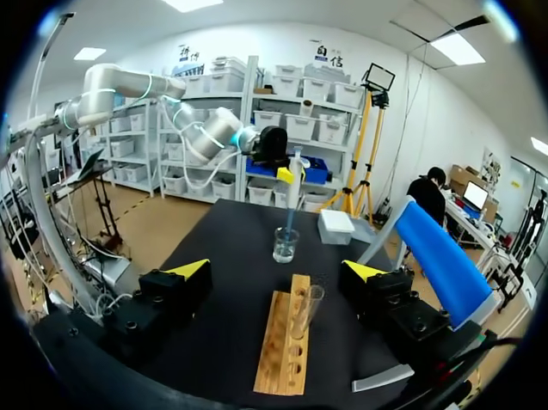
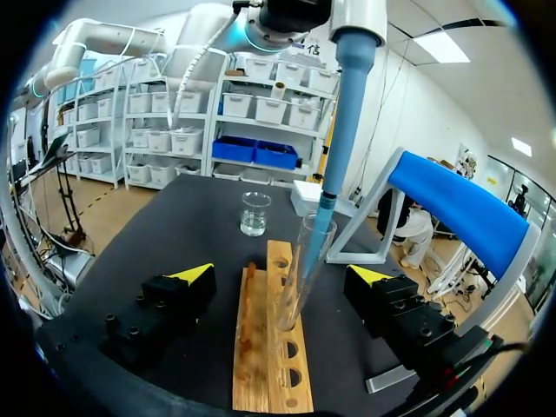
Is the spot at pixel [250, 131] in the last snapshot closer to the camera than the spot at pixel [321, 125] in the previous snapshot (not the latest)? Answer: Nope
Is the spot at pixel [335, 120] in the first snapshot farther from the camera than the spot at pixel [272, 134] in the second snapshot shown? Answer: Nope
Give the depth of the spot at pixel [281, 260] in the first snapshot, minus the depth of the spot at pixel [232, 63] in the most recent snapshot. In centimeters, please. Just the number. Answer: -114.1
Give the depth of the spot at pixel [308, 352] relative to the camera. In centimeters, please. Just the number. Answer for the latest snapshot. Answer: 18.7
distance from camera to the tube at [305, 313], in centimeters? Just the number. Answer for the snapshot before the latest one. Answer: 18.8
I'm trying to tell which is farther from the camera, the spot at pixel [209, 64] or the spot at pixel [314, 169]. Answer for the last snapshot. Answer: spot at pixel [314, 169]
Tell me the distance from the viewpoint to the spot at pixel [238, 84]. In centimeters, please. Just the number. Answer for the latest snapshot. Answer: 176.3
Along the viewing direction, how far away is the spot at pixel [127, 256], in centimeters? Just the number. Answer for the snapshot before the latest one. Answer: 122.0
